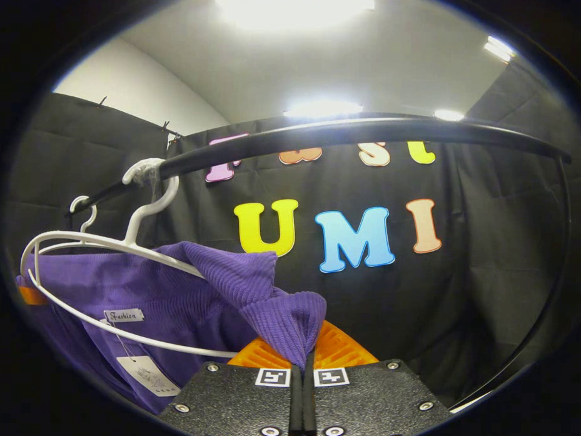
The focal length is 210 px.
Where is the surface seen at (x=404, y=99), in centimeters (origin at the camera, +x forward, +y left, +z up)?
(223.1, -174.0, 211.8)

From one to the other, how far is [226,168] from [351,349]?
1.163 metres

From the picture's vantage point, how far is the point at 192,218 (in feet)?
3.401

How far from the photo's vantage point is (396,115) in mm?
1040

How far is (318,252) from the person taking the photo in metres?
0.927

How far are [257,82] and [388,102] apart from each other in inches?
78.28

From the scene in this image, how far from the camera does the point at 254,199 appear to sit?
1.041m

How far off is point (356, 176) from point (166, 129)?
56.18 inches

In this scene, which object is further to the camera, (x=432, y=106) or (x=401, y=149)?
(x=432, y=106)

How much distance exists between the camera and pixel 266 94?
2320 mm

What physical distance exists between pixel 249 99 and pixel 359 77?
1579 mm

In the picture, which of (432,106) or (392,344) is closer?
(392,344)

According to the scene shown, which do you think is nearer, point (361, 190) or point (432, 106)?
point (361, 190)

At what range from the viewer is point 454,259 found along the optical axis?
0.804 m

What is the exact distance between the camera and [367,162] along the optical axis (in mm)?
998

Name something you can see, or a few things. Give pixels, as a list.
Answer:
- white hanger (106, 241)

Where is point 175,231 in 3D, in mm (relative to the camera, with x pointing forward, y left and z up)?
(984, 641, -78)

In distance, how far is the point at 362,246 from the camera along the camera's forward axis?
90.0 centimetres
